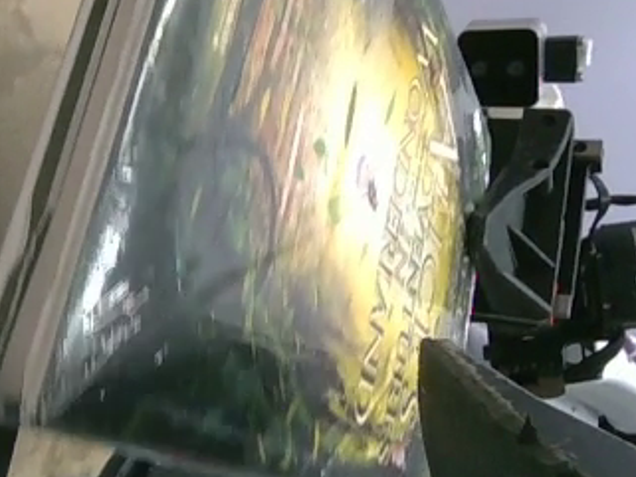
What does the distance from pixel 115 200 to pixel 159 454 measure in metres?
0.038

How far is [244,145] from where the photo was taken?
130mm

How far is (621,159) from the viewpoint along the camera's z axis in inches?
31.84

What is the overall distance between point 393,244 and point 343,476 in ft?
0.198

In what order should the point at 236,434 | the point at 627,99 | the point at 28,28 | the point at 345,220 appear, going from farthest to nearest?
1. the point at 627,99
2. the point at 28,28
3. the point at 345,220
4. the point at 236,434

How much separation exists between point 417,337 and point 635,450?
134 millimetres

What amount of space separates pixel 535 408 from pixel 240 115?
2.52 inches

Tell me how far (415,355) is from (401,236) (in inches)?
1.51

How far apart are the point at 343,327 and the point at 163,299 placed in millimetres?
72

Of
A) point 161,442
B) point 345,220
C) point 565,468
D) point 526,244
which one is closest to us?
point 565,468

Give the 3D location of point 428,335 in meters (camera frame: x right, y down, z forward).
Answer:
(0.034, 0.030, 0.240)

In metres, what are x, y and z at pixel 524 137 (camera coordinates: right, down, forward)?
(0.093, -0.046, 0.358)

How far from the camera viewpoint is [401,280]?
21.3 centimetres

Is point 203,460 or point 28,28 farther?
point 28,28

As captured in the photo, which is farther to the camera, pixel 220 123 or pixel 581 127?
pixel 581 127

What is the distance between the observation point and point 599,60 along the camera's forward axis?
77.8cm

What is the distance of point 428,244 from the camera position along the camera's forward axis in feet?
0.776

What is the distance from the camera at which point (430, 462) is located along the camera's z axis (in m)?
0.138

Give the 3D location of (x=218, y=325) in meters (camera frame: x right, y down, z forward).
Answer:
(-0.016, 0.014, 0.125)

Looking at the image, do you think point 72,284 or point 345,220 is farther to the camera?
point 345,220

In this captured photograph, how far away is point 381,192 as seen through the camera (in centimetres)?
19.4

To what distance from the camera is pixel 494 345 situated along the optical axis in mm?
480

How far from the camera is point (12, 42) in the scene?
28.0 cm
